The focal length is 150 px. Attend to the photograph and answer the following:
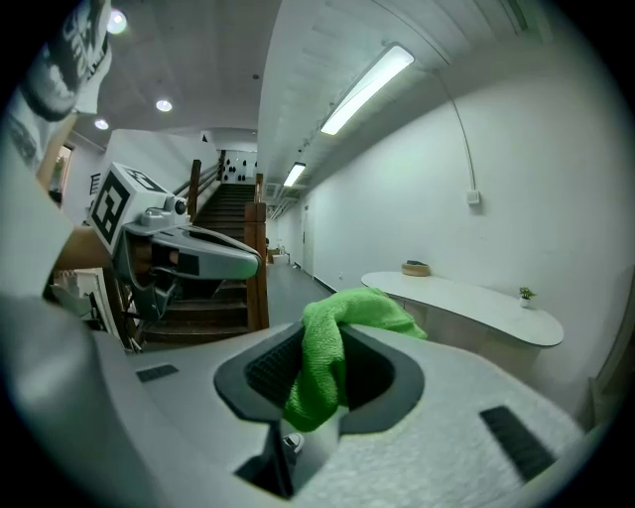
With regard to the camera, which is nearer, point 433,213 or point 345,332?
point 345,332

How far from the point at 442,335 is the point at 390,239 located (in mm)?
1005

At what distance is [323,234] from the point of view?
3.050 meters

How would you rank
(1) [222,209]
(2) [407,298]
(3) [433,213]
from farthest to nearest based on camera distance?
(1) [222,209]
(3) [433,213]
(2) [407,298]

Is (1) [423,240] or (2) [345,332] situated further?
(1) [423,240]

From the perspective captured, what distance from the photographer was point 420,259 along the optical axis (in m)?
1.156

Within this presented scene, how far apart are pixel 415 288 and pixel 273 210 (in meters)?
5.455

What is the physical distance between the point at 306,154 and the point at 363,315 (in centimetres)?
318.3

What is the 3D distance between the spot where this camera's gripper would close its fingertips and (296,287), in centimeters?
314.1

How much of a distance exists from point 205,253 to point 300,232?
4.609 meters

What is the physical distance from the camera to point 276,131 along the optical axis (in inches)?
61.58

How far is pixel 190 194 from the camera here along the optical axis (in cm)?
241.3

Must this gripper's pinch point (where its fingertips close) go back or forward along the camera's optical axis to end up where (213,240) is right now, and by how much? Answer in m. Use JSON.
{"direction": "forward", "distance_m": 0.059}

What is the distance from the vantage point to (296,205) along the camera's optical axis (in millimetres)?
5000

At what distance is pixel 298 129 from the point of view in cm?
187.5

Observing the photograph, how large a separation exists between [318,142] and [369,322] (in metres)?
2.854

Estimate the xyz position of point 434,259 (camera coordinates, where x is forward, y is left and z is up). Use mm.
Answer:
(1035, -925, -75)

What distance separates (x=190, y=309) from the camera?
4.077 ft

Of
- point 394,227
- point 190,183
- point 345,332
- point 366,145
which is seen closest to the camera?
point 345,332

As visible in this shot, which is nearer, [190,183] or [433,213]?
[433,213]

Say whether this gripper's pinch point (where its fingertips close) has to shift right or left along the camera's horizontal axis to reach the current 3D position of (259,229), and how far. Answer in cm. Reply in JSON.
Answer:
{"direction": "left", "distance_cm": 45.7}

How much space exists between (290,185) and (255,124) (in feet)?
9.393

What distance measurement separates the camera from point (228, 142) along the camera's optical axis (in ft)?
13.613

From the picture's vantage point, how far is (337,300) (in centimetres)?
11.0

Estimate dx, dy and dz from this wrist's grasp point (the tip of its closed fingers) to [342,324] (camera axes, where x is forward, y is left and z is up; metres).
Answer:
(-0.009, -0.023, 0.000)

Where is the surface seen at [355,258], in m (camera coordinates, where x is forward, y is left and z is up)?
(2.057, -0.504, -0.117)

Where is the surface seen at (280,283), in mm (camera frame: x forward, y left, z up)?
(3338, 915, -767)
